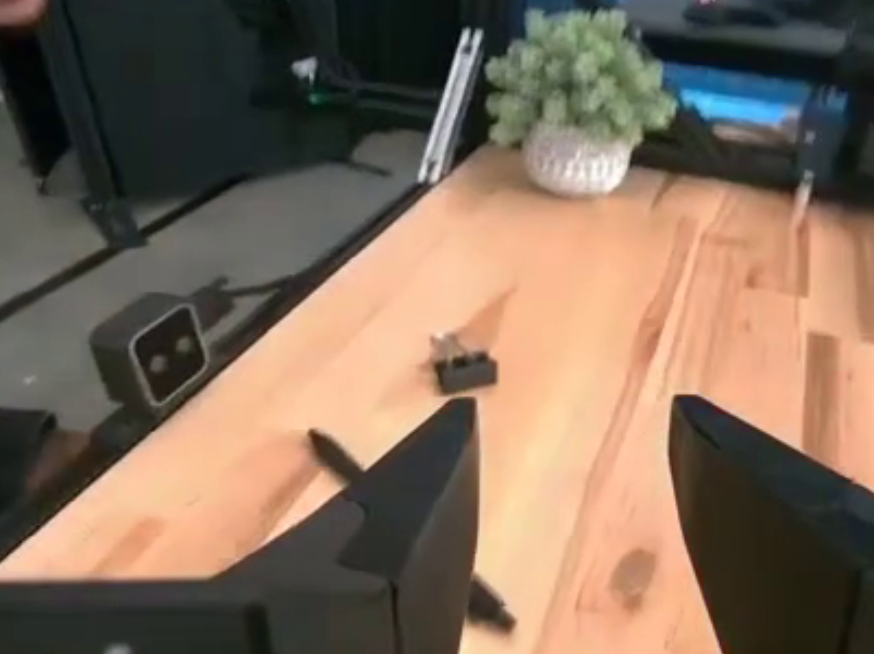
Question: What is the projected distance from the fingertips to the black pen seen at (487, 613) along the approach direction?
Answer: 120mm.

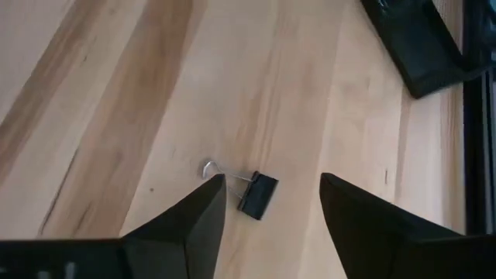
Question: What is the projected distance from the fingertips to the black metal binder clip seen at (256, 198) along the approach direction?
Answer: 61mm.

